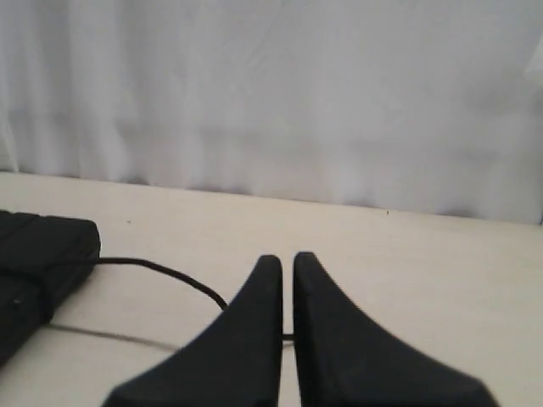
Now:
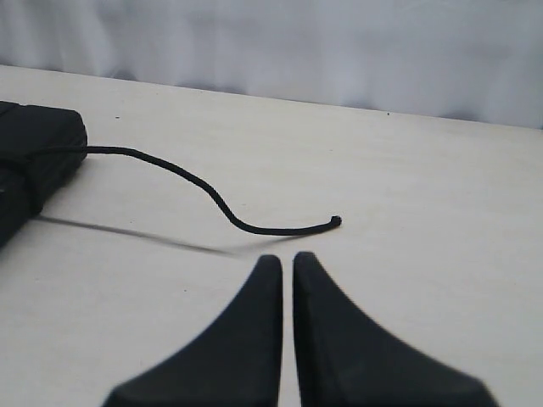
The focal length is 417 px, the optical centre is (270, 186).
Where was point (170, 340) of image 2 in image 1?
out of view
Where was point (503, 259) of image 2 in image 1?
[514, 364]
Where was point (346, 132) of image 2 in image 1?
[348, 231]
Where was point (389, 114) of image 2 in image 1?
[389, 212]
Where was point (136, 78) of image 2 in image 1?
[148, 182]
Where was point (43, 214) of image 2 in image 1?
[53, 322]
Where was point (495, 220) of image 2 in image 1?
[502, 320]
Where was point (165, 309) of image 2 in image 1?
out of view
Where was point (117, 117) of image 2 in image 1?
[128, 221]
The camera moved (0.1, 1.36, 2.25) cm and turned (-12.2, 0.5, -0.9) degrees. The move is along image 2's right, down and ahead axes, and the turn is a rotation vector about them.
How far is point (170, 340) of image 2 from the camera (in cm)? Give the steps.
In image 1: out of view, so can't triangulate
Depth by eye: about 30.9 cm
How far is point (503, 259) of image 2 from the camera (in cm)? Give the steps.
In image 1: (514, 364)
Lens distortion: small
Without the rotation = (514, 364) rotated by (12.2, -0.5, 0.9) degrees = (492, 269)
Parallax in x = 492 - 503 = -11 px
Pixels from centre = 492 - 270 = 222 px
Depth = (focal length * move right - pixels from centre * move ahead) / parallax = (417 * 0.1 - 222 * 2.25) / (-11) = (41.7 - 499.5) / (-11) = -457.8 / (-11) = 41.6 cm
